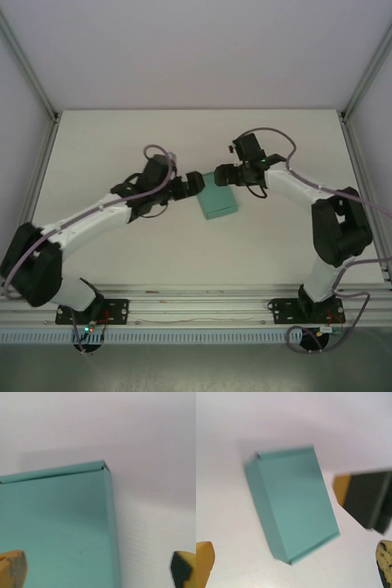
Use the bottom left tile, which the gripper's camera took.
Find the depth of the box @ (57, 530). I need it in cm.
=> 14.9 cm
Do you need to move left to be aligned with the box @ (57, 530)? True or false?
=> true
